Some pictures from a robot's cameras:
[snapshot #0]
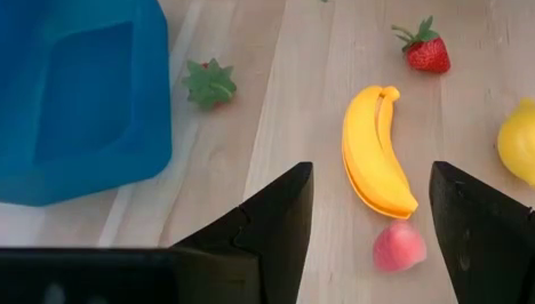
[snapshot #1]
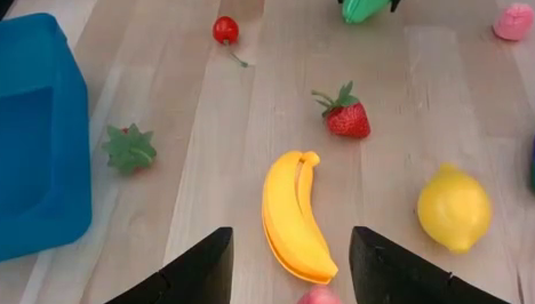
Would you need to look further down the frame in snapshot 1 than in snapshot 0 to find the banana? yes
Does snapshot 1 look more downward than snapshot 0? no
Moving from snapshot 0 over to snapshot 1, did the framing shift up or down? up
